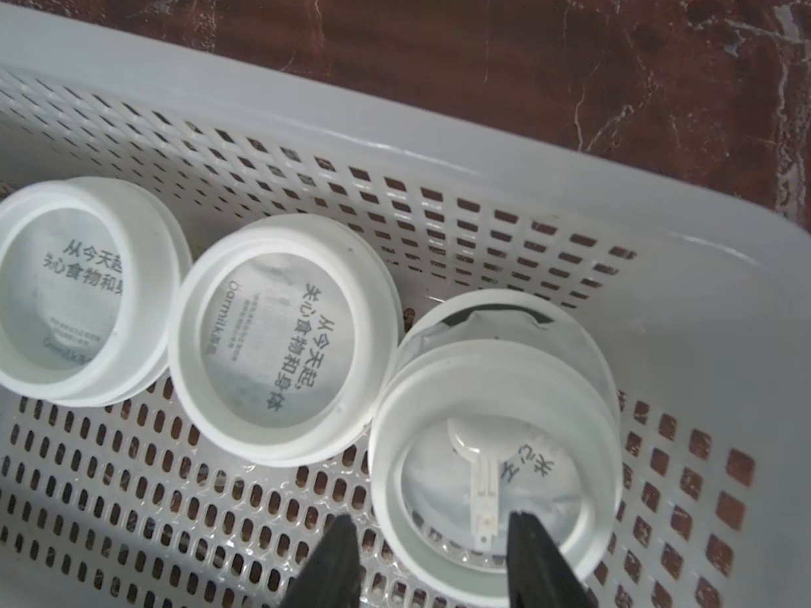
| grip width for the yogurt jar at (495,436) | 6.7cm |
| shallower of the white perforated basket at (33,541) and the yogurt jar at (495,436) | the yogurt jar |
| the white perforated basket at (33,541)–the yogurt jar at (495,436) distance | 25.6cm |
